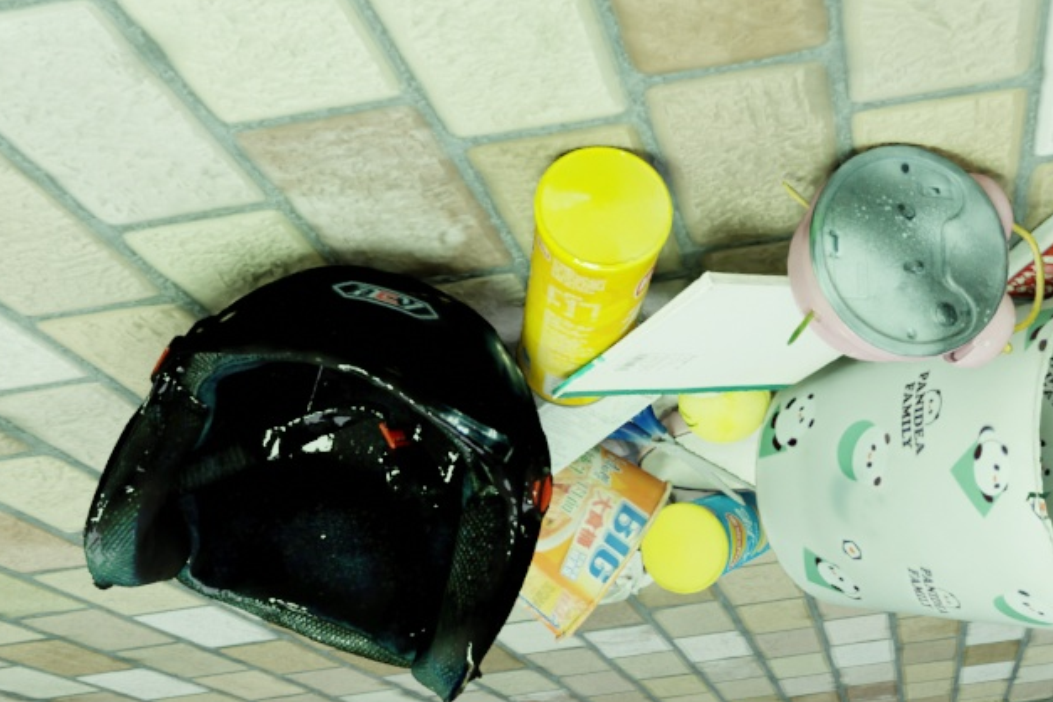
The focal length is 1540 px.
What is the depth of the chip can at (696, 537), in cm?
130.8
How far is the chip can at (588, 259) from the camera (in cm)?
88.3
